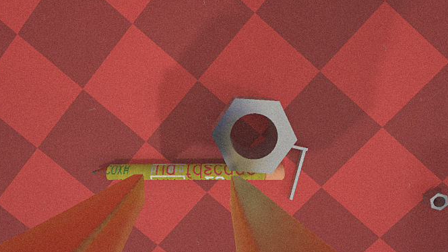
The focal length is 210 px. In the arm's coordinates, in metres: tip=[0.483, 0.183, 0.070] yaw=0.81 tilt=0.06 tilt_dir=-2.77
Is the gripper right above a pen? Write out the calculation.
Pen: pixel (184, 172)
Spot straight below the gripper: (192, 172)
Error right in the image ≈ -0.005 m
Error up in the image ≈ -0.001 m
Image right, in the arm's axes = (cos(yaw), sin(yaw)) = (cos(0.81), sin(0.81)) = (0.689, 0.724)
Image up, in the arm's axes = (-sin(yaw), cos(yaw)) = (-0.724, 0.689)
Move = error right × image right + error up × image up = -0.005 × (0.689, 0.724) + (-0.001) × (-0.724, 0.689) = (-0.003, -0.004) m
New position = tip + move = (0.483, 0.183) + (-0.003, -0.004) = (0.480, 0.179) m
Length of the move = √((-0.003)² + (-0.004)²) = 0.005 m
Lined up (within 0.02 m)? 0.005 < 0.02, so yes
